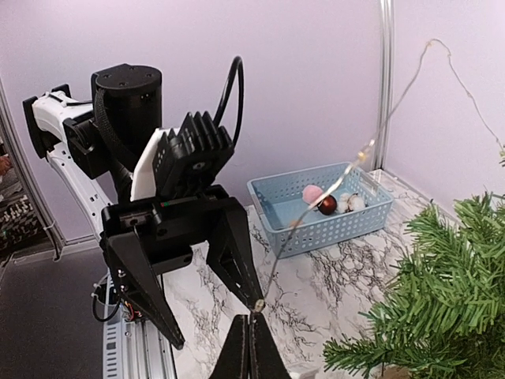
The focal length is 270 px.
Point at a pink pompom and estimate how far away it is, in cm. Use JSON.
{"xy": [311, 193], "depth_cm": 66.7}
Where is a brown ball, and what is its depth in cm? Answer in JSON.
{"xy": [327, 207], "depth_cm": 63.0}
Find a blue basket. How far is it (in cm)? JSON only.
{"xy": [276, 193], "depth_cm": 69.9}
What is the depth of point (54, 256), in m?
0.59
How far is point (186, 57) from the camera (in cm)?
54.9
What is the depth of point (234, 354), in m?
0.07
